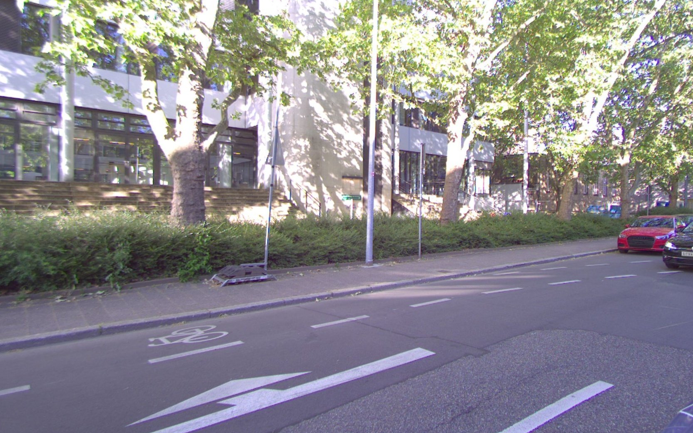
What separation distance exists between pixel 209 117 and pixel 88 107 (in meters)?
5.10

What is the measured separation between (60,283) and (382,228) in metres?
7.63

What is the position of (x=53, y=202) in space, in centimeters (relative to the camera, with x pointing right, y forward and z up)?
(-887, 1288, 41)

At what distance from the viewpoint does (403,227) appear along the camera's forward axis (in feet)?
41.2

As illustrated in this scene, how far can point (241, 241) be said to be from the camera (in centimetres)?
901

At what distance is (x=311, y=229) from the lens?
10714 millimetres

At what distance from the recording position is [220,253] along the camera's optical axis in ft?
28.3

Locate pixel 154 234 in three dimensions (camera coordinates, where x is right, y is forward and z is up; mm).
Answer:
(-3508, 7728, -319)

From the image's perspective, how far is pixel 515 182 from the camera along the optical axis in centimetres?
4484

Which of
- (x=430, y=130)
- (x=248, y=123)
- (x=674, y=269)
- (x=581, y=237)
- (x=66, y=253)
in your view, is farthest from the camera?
(x=430, y=130)

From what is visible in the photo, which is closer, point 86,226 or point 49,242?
point 49,242

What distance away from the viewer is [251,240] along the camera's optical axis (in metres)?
9.24

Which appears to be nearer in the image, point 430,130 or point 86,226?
point 86,226

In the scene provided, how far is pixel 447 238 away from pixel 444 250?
1.83 ft

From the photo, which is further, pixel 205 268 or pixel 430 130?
pixel 430 130

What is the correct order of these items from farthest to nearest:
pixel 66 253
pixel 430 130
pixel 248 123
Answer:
pixel 430 130 > pixel 248 123 > pixel 66 253

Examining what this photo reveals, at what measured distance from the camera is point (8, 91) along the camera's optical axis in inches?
642

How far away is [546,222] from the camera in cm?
1809

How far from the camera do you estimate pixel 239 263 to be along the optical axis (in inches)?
342

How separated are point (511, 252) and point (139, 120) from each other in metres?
20.8

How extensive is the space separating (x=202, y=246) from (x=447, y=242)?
7574 mm

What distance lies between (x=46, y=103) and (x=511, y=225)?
1924 centimetres

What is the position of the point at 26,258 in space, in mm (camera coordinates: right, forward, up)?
(-4782, 6368, -601)
